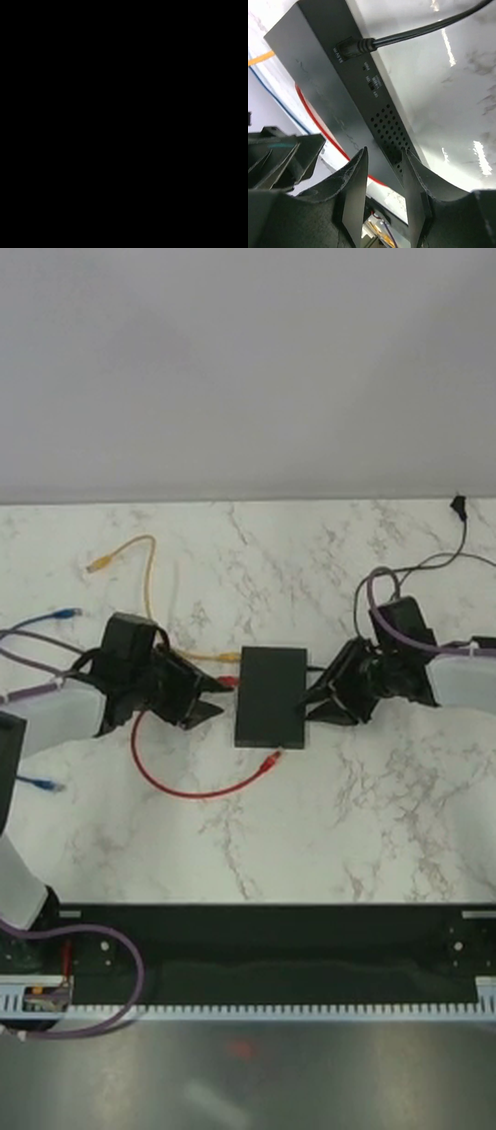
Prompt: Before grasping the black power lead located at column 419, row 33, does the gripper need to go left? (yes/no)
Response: no

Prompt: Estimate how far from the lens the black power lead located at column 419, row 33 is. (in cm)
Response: about 8.3 centimeters

